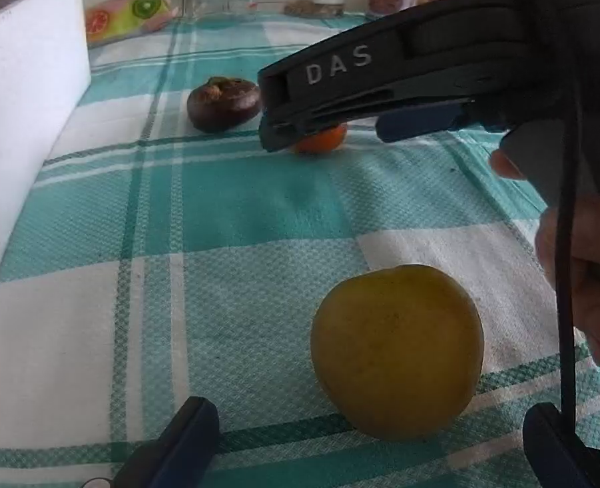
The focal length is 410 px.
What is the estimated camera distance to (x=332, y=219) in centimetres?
18.3

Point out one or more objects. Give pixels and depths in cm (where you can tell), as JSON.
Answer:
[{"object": "dark brown round fruit", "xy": [224, 104], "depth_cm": 22.6}, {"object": "orange", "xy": [322, 141]}, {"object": "yellow fruit", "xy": [397, 351], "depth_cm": 9.0}]

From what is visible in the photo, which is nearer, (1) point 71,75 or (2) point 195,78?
(1) point 71,75

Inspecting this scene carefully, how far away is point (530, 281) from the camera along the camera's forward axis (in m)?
0.160

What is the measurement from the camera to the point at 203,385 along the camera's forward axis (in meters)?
0.125

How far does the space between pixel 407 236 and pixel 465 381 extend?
3.67 inches

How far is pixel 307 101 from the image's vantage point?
113 millimetres

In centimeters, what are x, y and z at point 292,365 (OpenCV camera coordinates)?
(-0.3, 3.9, 13.1)

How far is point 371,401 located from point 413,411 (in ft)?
0.035

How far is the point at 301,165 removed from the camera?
21.5cm

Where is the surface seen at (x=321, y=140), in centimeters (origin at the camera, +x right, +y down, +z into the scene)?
(1.0, -5.5, 21.3)

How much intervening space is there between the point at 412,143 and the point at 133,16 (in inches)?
14.35

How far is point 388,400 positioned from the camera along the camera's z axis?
0.295 ft

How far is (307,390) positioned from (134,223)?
0.362ft

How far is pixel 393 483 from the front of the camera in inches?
4.00

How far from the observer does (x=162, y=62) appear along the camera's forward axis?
337 millimetres

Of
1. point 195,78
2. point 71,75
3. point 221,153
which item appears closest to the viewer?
point 221,153

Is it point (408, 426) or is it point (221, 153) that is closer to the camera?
point (408, 426)
